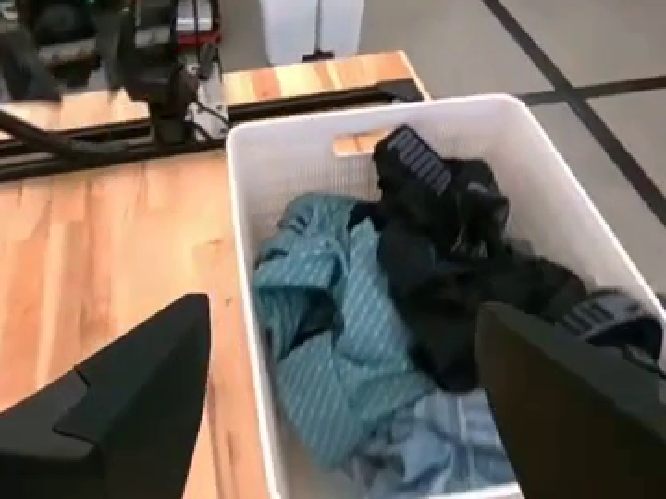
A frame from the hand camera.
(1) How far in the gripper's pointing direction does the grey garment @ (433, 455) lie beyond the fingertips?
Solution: Something like 9.6 inches.
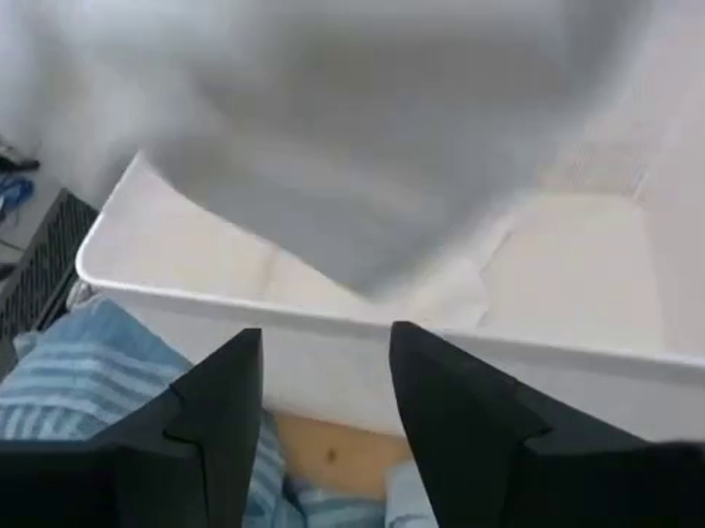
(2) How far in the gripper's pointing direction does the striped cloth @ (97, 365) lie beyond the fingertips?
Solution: Something like 7.8 inches.
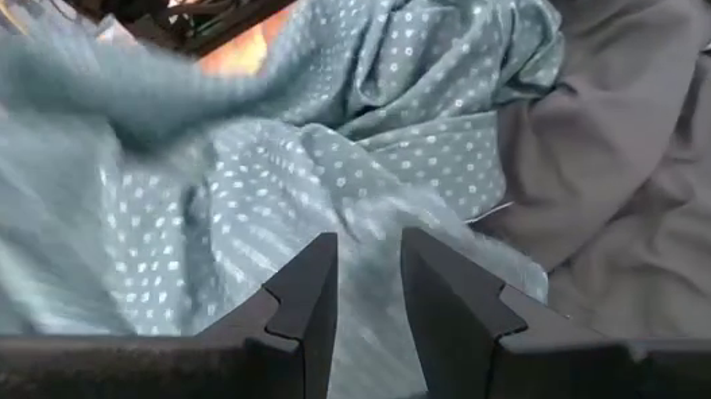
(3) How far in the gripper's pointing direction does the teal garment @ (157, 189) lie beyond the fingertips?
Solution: Something like 3.1 inches.
